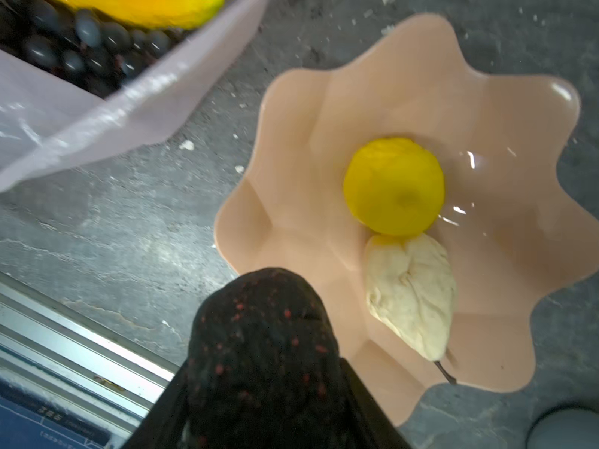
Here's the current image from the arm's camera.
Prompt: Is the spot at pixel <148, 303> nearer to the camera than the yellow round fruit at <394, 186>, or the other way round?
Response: The yellow round fruit at <394, 186> is in front.

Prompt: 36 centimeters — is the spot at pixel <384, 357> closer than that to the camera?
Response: Yep

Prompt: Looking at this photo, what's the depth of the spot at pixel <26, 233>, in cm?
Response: The depth is 21.9 centimeters.

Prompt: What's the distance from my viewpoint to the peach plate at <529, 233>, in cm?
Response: Maybe 20.8 centimeters.

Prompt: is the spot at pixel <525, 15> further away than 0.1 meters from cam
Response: Yep

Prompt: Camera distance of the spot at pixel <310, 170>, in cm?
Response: 21.5 centimeters or so.

